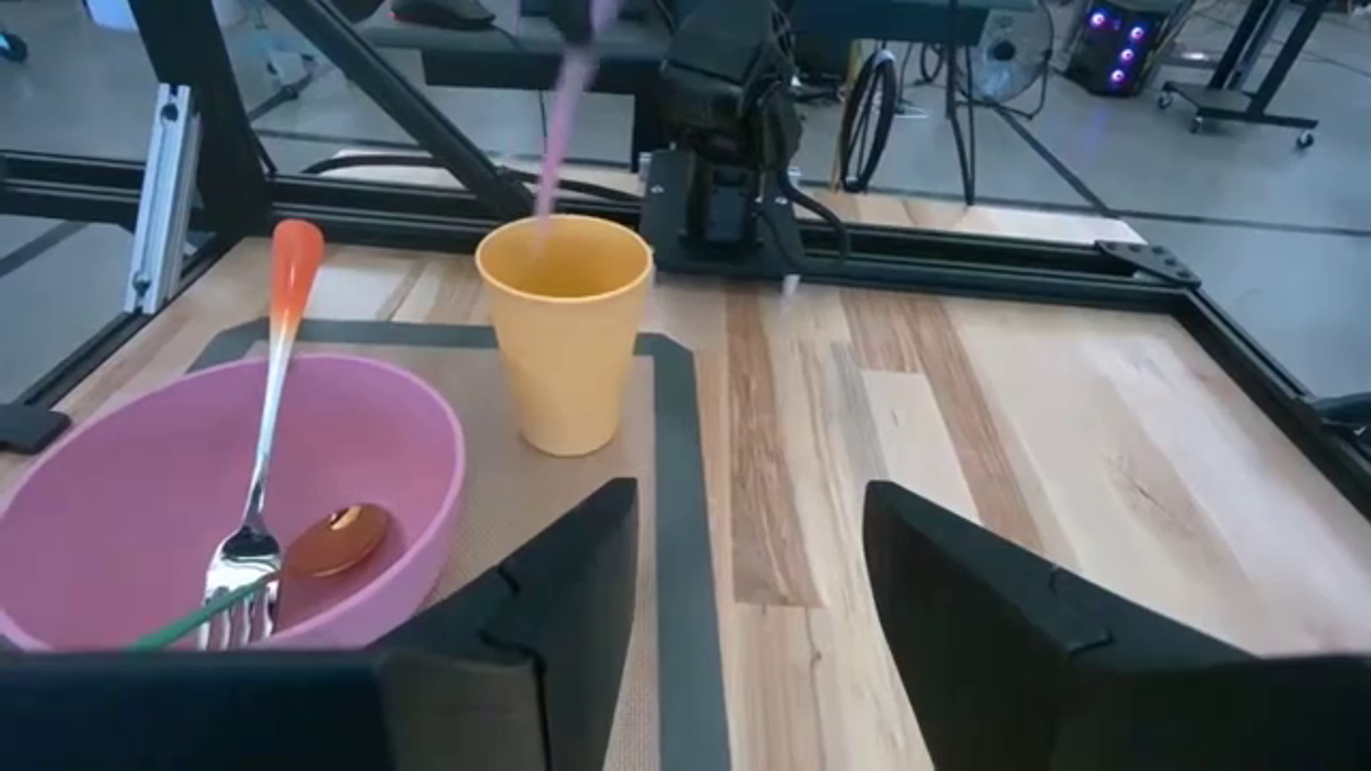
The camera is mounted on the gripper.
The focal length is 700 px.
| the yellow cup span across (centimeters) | 6.9 |
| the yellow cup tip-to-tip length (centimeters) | 11.6 |
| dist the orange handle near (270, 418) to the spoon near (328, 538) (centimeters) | 5.6 |
